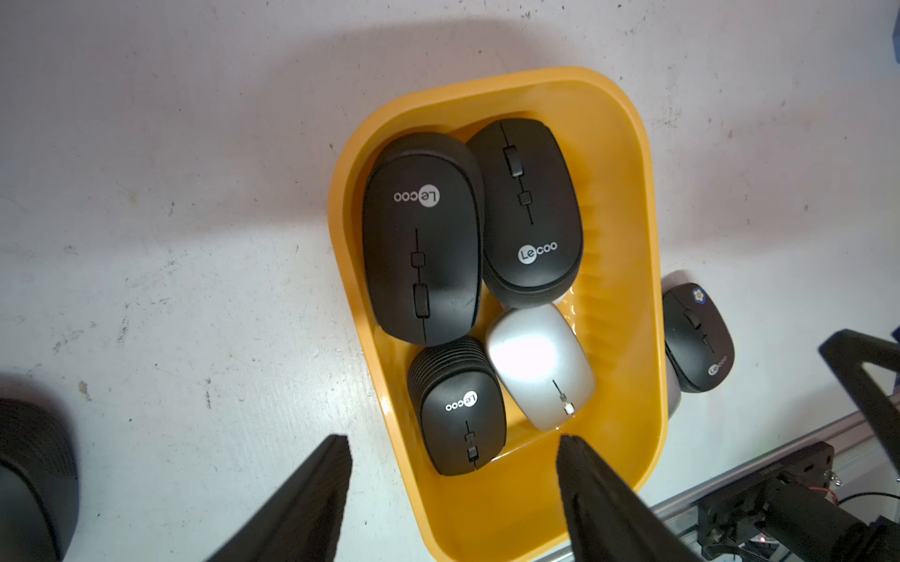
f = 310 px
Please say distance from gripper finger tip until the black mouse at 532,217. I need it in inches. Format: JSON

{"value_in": 4.3}

